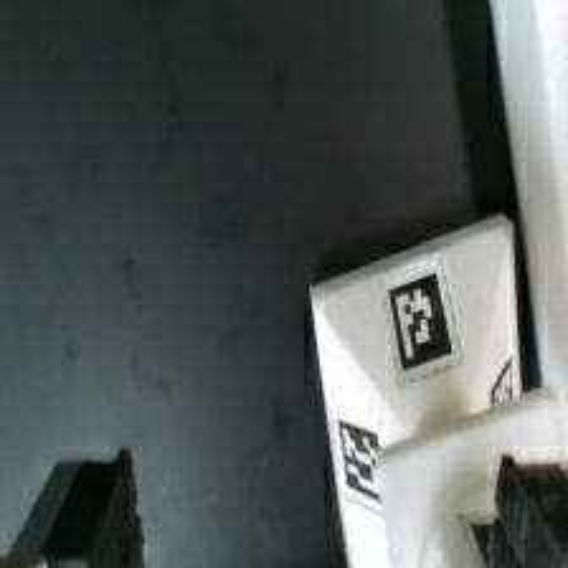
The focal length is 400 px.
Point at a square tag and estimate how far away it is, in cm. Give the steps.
Pixel: (422, 323)
Opposite edges: (390, 326), (452, 314)
Size in pixels = sqrt((452 - 390)^2 + (326 - 314)^2) = 63 px
Real size ≈ 2.5 cm
Depth = focal length * real size / size in pixels = 400 * 2.5 / 63 = 15.9 cm
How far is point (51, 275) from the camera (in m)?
0.18
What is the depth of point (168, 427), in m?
0.19
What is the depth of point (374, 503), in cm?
18.4
